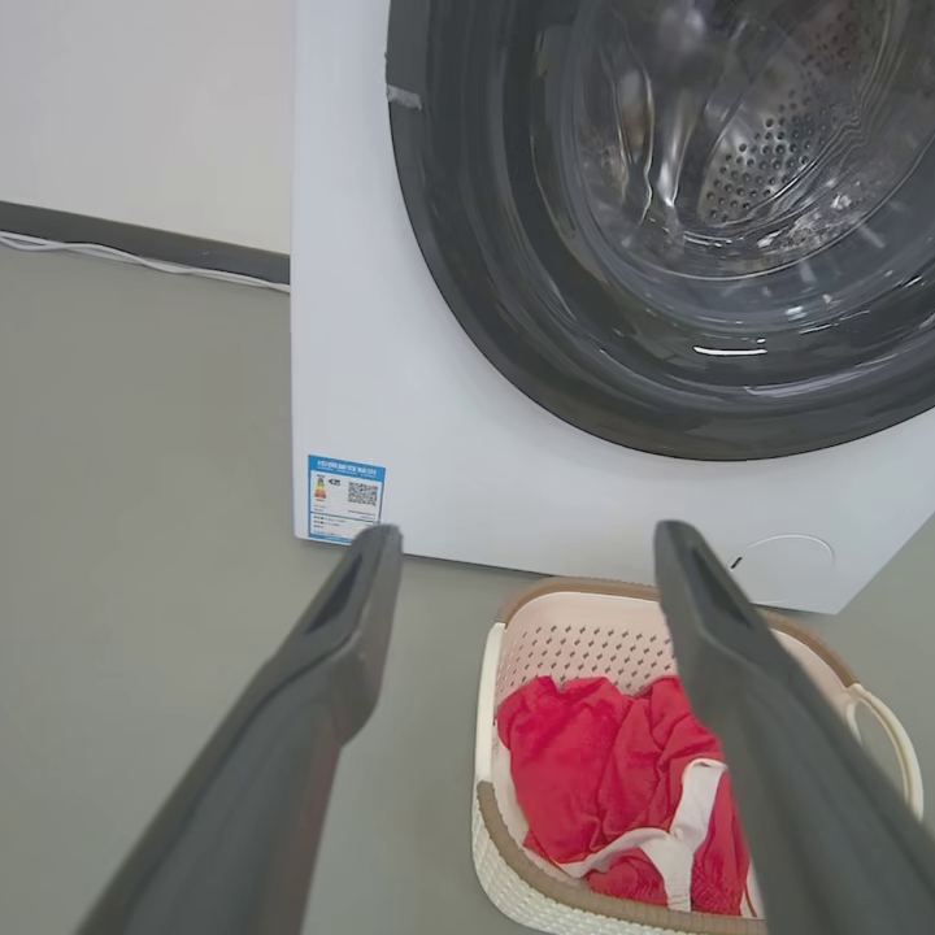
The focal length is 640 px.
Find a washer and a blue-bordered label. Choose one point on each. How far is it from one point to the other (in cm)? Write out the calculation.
Washer: pixel (721, 242), depth: about 52.1 cm
Blue-bordered label: pixel (346, 482), depth: about 67.0 cm
Offset across the image: about 39.9 cm
Depth offset = 67.0 - 52.1 = 14.9 cm
Total distance = sqrt(offset across the image^2 + depth offset^2) = sqrt(39.9^2 + 14.9^2) = 42.6 cm
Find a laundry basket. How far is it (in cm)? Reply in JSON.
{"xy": [582, 627], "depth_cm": 57.7}
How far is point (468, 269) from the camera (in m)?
0.49
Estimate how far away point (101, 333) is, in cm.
86.5
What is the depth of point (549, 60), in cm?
40.8
